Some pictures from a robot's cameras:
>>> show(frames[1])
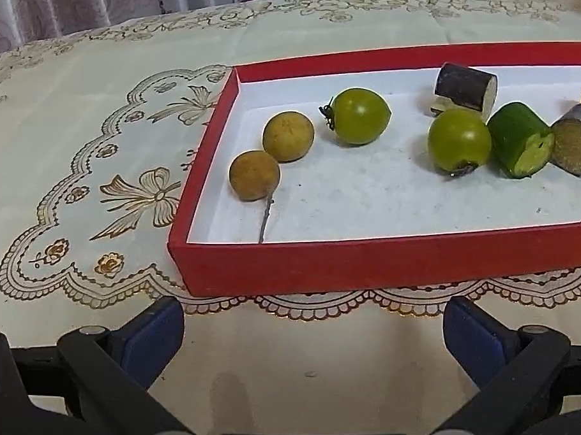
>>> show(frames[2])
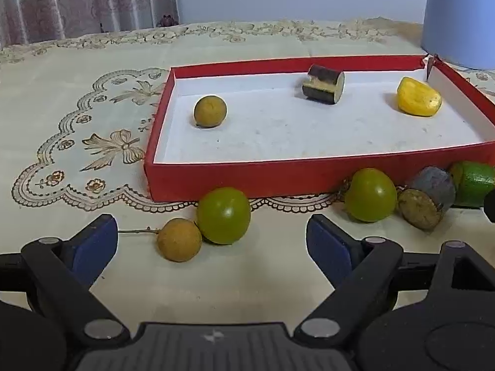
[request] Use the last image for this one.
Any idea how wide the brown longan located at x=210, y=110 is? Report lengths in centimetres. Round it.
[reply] Maybe 3cm.
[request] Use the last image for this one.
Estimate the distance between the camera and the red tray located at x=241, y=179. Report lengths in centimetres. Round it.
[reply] 25cm or so.
